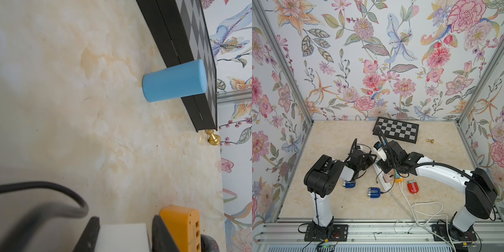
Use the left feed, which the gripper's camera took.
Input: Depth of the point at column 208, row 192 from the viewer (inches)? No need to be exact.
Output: The point at column 208, row 192 sits about 16 inches away.
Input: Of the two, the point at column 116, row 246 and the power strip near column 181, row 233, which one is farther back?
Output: My answer is the power strip near column 181, row 233.
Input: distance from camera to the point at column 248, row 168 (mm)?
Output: Roughly 641 millimeters from the viewpoint.
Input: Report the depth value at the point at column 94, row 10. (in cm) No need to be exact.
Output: About 13 centimeters from the camera.
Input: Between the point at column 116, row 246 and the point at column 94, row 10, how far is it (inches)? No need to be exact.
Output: Roughly 6 inches in a straight line.
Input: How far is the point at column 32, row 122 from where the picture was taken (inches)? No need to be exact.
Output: The depth is 3 inches.
